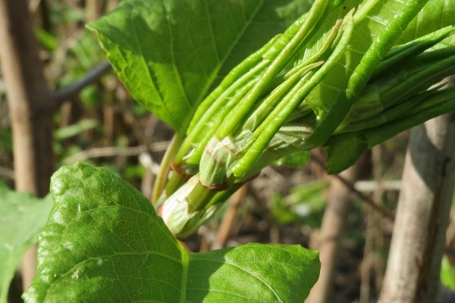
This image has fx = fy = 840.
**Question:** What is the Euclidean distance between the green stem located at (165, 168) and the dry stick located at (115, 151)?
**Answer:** 0.305 meters.

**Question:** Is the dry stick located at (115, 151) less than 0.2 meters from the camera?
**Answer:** No.

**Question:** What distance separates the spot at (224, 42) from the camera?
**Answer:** 0.293 meters.

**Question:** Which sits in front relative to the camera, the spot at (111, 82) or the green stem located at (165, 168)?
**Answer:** The green stem located at (165, 168).

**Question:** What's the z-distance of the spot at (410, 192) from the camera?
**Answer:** 0.290 meters.

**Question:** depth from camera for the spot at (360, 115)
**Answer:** 0.235 meters.

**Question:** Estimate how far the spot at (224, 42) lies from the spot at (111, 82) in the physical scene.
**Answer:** 0.491 meters.

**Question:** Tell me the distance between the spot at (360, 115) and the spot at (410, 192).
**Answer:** 0.065 meters.

